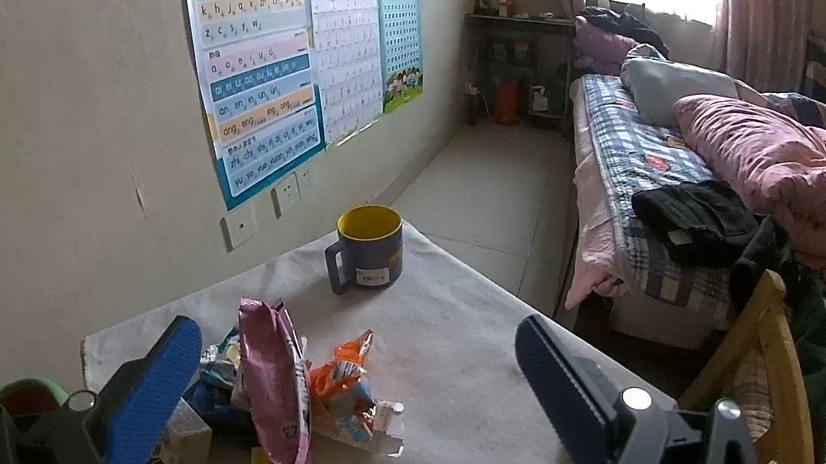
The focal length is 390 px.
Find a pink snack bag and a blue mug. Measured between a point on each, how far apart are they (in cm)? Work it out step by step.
Pink snack bag: pixel (274, 386), depth ≈ 25.8 cm
Blue mug: pixel (368, 249), depth ≈ 46.8 cm
Gap in the image plane ≈ 11.1 cm
Depth gap = 46.8 - 25.8 = 21.0 cm
Distance = √(gap in the image plane² + depth gap²) = √(11.1² + 21.0²) = 23.8 cm
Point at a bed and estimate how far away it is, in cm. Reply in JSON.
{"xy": [673, 168], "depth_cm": 66.4}
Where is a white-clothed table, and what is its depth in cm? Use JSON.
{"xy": [461, 318], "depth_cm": 44.3}
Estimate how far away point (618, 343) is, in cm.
50.2
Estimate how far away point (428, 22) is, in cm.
158.6
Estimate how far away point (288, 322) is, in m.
0.304
